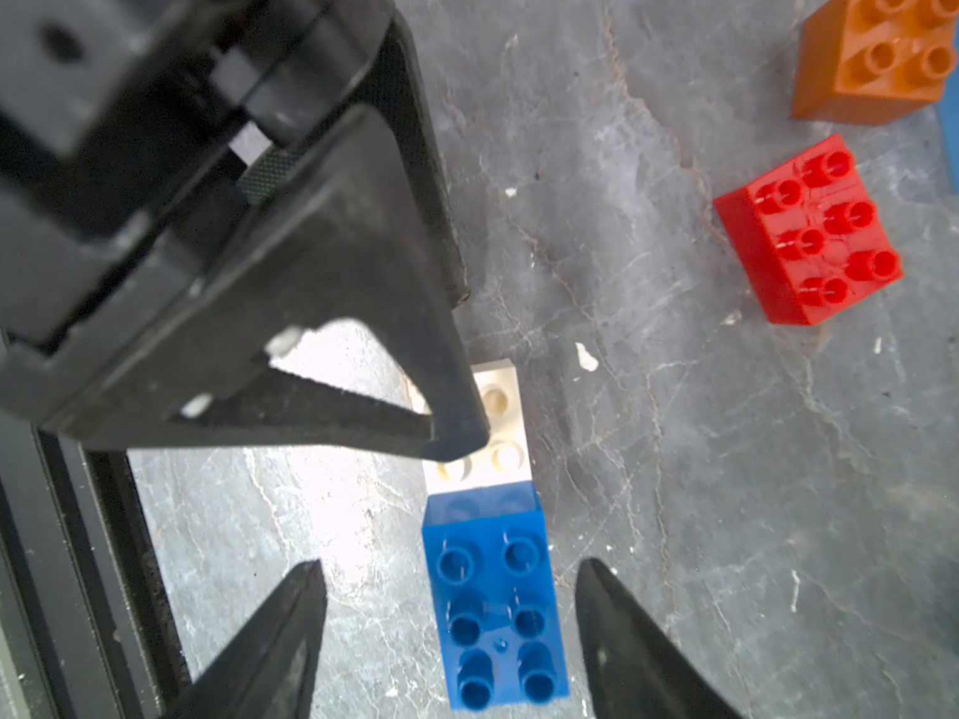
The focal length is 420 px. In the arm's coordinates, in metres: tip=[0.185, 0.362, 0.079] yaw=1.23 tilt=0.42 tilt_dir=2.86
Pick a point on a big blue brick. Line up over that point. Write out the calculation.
Big blue brick: pixel (482, 526)
Going straight down, the gripper lands at: (451, 555)
Error right in the picture ≈ 0.007 m
Error up in the picture ≈ 0.007 m
Picture right, in the arm's axes = (cos(yaw), sin(yaw)) = (cos(1.23), sin(1.23)) = (0.334, 0.942)
Picture up, in the arm's axes = (-sin(yaw), cos(yaw)) = (-0.942, 0.334)
Move = error right * picture right + error up * picture up = 0.007 * (0.334, 0.942) + 0.007 * (-0.942, 0.334) = (-0.004, 0.009) m
New position = tip + move = (0.185, 0.362) + (-0.004, 0.009) = (0.181, 0.371) m
Length of the move = sqrt((-0.004)^2 + 0.009^2) = 0.010 m
Lined up to begin with (within 0.02 m)? 0.010 < 0.02, so yes
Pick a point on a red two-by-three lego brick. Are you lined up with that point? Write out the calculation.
Red two-by-three lego brick: pixel (805, 228)
Going straight down, the gripper lands at: (451, 555)
Error right in the picture ≈ 0.108 m
Error up in the picture ≈ 0.083 m
Picture right, in the arm's axes = (cos(yaw), sin(yaw)) = (cos(1.23), sin(1.23)) = (0.334, 0.942)
Picture up, in the arm's axes = (-sin(yaw), cos(yaw)) = (-0.942, 0.334)
Move = error right * picture right + error up * picture up = 0.108 * (0.334, 0.942) + 0.083 * (-0.942, 0.334) = (-0.042, 0.129) m
New position = tip + move = (0.185, 0.362) + (-0.042, 0.129) = (0.143, 0.491) m
Length of the move = sqrt((-0.042)^2 + 0.129^2) = 0.136 m
Lined up (within 0.02 m)? 0.136 >= 0.02, so no
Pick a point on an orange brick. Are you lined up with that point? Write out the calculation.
Orange brick: pixel (876, 48)
Going straight down, the gripper lands at: (451, 555)
Error right in the picture ≈ 0.126 m
Error up in the picture ≈ 0.133 m
Picture right, in the arm's axes = (cos(yaw), sin(yaw)) = (cos(1.23), sin(1.23)) = (0.334, 0.942)
Picture up, in the arm's axes = (-sin(yaw), cos(yaw)) = (-0.942, 0.334)
Move = error right * picture right + error up * picture up = 0.126 * (0.334, 0.942) + 0.133 * (-0.942, 0.334) = (-0.083, 0.163) m
New position = tip + move = (0.185, 0.362) + (-0.083, 0.163) = (0.102, 0.525) m
Length of the move = sqrt((-0.083)^2 + 0.163^2) = 0.183 m
Lined up (within 0.02 m)? 0.183 >= 0.02, so no
